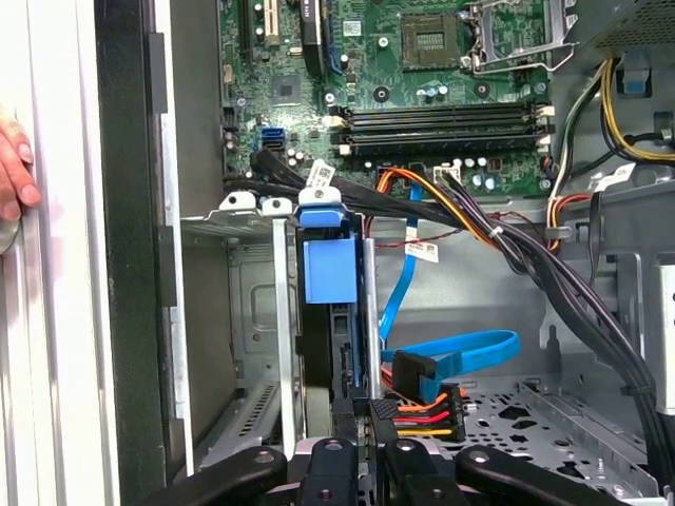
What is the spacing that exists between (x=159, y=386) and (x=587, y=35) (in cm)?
32.5

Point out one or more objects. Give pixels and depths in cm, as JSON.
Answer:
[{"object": "disk", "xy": [329, 269], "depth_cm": 17.4}, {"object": "motherboard", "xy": [364, 63], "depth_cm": 31.4}]

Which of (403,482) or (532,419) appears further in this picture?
(532,419)

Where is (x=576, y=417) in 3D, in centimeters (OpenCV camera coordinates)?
(15.6, 10.3, 26.7)

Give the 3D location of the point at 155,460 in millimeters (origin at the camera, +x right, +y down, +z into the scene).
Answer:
(-69, 78, 159)

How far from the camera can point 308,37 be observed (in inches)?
9.76

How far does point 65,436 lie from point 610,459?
384 millimetres

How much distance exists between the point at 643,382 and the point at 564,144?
0.597 ft

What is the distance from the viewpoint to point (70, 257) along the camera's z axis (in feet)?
1.112

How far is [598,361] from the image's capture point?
271mm

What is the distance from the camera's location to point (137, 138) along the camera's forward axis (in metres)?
0.158

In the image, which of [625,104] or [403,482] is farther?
[625,104]

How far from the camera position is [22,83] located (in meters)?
0.339

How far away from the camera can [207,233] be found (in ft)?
0.880

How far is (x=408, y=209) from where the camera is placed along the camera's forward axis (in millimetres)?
257

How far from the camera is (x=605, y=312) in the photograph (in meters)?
0.217

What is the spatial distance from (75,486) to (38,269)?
0.180 metres

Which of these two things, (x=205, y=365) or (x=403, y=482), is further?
(x=205, y=365)
